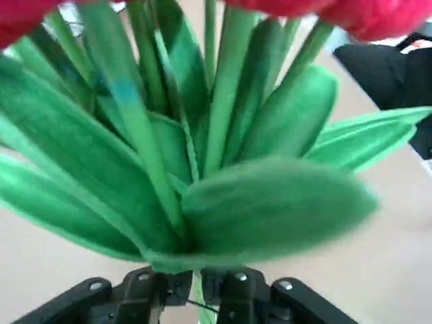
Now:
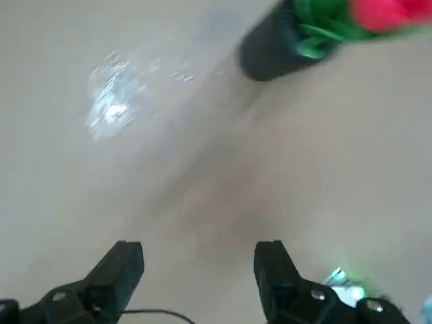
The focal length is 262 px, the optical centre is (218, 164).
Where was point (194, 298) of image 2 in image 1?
out of view
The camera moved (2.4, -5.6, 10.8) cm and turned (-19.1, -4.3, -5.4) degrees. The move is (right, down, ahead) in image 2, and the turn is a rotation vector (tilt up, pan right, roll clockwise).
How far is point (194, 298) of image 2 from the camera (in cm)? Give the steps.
Match in image 1: out of view, so can't triangulate
Depth by eye ≈ 54.9 cm
